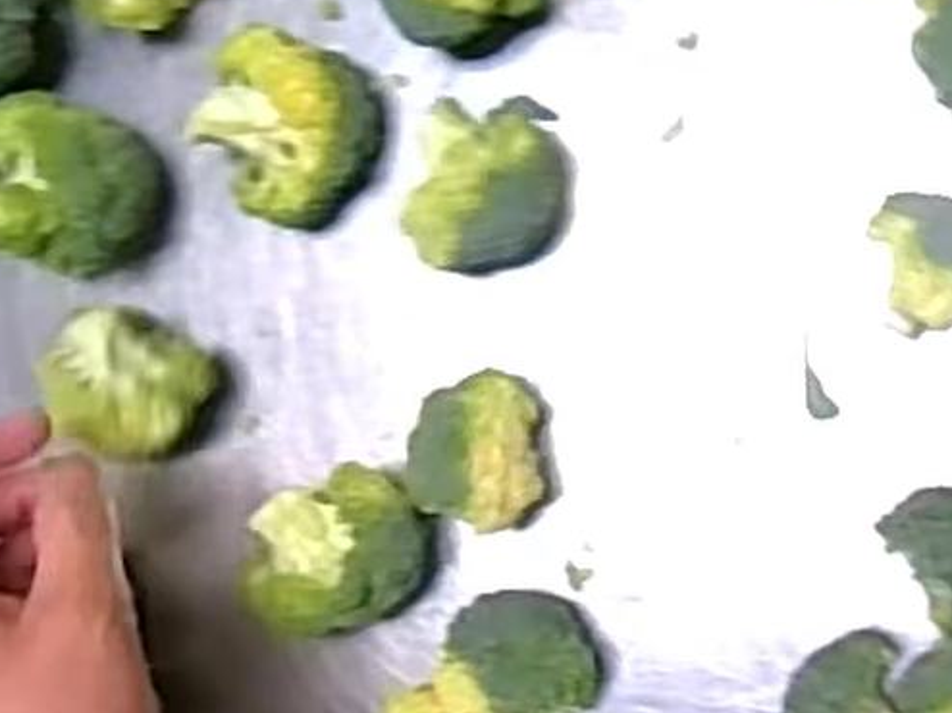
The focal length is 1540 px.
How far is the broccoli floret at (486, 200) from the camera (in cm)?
48.3
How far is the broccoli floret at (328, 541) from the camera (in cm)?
48.9
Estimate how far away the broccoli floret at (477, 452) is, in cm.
48.0
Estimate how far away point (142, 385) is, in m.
0.479
